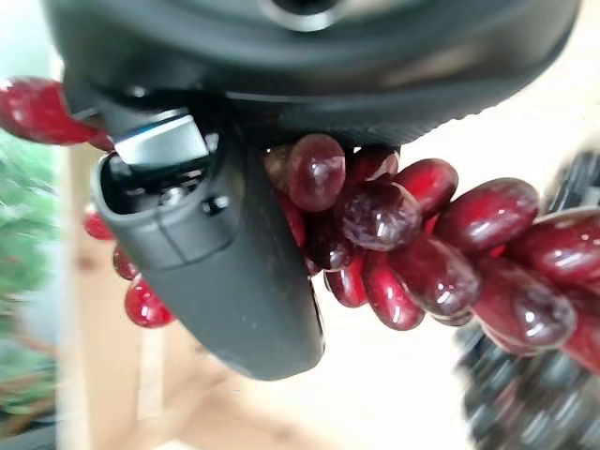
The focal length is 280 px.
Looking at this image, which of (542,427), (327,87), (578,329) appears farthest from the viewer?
(542,427)

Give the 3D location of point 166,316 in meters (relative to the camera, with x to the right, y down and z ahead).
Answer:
(-0.049, 0.031, 0.105)

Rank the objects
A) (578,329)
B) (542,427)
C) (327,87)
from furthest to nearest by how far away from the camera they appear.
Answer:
(542,427) → (578,329) → (327,87)

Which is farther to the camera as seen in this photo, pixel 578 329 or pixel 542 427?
pixel 542 427

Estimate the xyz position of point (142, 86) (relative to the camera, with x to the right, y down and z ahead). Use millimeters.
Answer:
(-27, -26, 50)

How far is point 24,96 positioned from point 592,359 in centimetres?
17.4

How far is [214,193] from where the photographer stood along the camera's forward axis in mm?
50

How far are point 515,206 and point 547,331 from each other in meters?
0.04

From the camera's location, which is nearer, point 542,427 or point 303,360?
point 303,360

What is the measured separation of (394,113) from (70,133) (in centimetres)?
9.7

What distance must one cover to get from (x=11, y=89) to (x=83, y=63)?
66 millimetres

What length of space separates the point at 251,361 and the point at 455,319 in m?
0.06

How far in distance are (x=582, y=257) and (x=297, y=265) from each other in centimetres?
8.1

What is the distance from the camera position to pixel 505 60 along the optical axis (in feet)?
0.17

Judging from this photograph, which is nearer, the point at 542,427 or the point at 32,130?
the point at 32,130

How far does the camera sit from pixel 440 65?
5.2 centimetres

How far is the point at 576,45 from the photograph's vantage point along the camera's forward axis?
188 mm

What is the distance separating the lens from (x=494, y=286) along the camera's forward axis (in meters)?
0.08

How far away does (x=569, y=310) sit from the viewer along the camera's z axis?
0.07 metres

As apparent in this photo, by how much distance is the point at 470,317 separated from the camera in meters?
0.08

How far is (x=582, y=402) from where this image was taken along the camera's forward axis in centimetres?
14.4

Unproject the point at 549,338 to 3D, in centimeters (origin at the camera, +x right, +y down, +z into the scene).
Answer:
(6.3, 2.7, 7.1)

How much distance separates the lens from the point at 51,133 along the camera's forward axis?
89 mm
